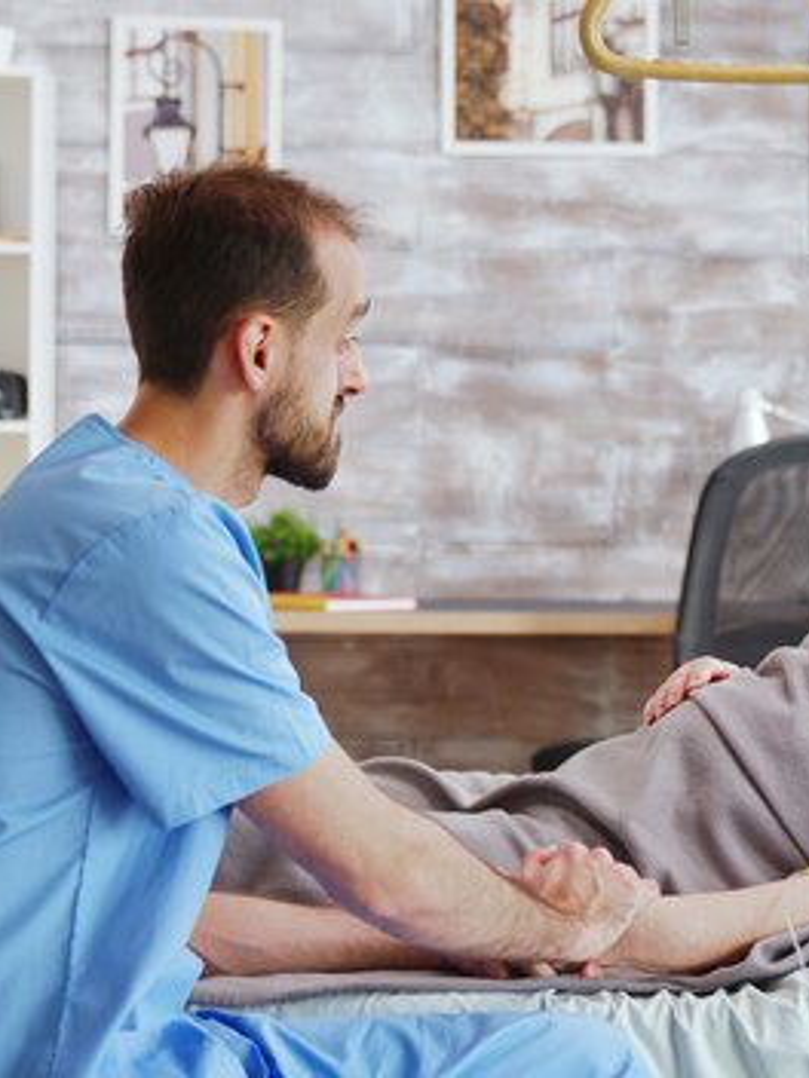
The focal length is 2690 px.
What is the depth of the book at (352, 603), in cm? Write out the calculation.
Endpoints: (270, 602), (416, 602)
True size ≈ 25.7 cm
Size in pixels = 416 - 270 = 146 px
Depth = focal length · true size / size in pixels = 2690 · 25.7 / 146 = 473.5 cm
